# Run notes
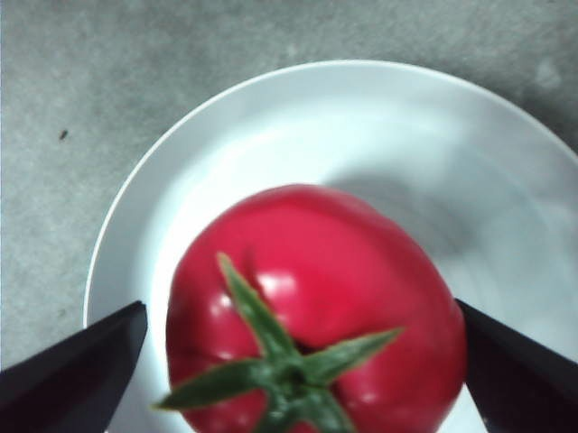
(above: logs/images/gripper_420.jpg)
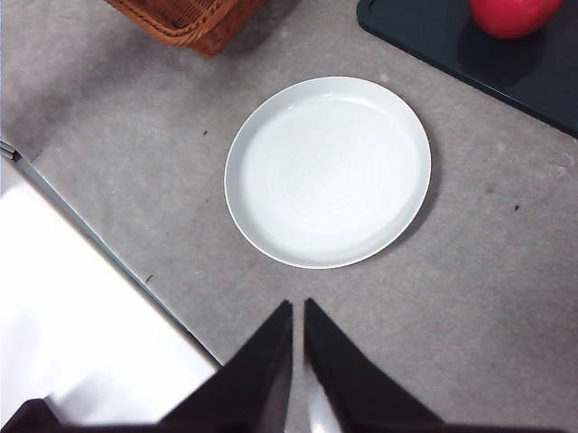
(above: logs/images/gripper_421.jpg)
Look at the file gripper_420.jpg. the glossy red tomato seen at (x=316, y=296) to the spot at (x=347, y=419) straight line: 2.4 cm
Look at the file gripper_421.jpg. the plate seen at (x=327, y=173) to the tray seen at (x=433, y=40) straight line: 16.4 cm
